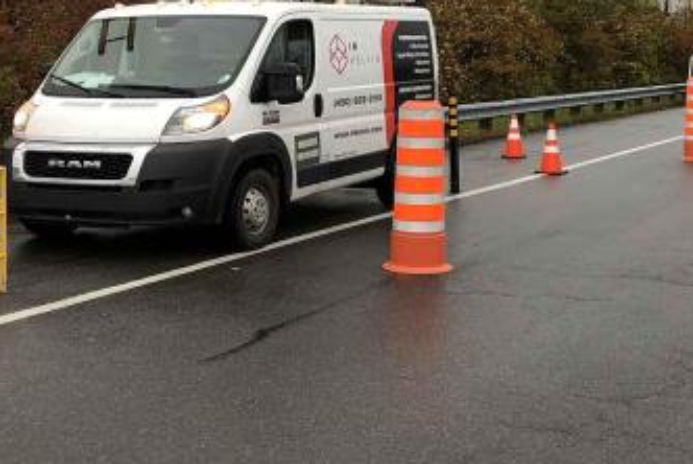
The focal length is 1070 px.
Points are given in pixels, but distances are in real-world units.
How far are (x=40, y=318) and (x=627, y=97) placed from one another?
26954 millimetres

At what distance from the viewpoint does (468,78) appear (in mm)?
28605

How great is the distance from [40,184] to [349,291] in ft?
8.92

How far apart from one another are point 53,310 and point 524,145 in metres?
14.1

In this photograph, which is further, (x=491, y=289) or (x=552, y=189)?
(x=552, y=189)

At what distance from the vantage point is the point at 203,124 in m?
8.36

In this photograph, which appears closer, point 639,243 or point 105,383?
point 105,383

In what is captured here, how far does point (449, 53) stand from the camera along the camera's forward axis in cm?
2827

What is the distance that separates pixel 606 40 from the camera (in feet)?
129

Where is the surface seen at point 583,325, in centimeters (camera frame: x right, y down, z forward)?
(144, 56, 656)

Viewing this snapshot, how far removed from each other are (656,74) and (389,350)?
4361 centimetres

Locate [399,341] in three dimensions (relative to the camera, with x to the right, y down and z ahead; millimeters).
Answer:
(306, 619, 6220)

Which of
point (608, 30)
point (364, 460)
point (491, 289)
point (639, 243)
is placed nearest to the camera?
point (364, 460)

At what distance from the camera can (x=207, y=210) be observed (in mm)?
8362

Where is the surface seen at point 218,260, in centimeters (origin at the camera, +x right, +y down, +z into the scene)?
(-100, 21, 849)

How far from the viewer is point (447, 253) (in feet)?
29.5

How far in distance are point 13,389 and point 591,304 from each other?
3.69m

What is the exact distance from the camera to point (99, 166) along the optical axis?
8.25 metres

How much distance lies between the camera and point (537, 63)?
32.5 metres

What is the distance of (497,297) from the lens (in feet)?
24.1

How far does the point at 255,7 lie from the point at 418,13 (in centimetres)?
295

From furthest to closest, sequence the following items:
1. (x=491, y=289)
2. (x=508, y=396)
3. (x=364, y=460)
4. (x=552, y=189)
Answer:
(x=552, y=189), (x=491, y=289), (x=508, y=396), (x=364, y=460)

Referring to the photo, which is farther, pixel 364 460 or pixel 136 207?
pixel 136 207
